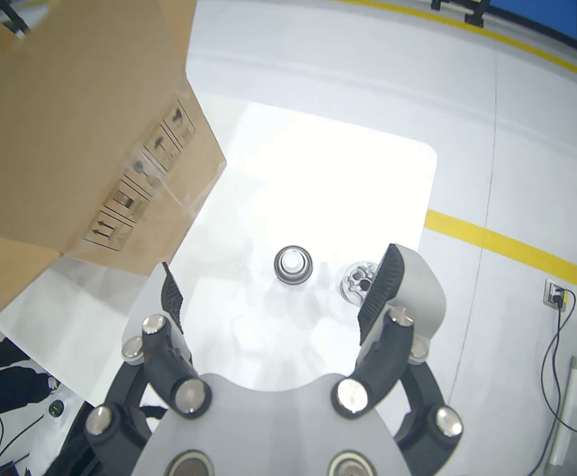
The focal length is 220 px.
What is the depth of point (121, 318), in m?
0.333
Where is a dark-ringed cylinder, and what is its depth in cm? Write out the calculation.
Pixel: (293, 264)
Edges: (293, 245), (293, 285)
Apparent size = 285 - 245 = 40 px
Physical size: about 4.3 cm
Depth = focal length * physical size / apparent size = 220 * 4.3 / 40 = 23.6 cm
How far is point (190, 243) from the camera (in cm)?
35.7
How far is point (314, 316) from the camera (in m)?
0.308
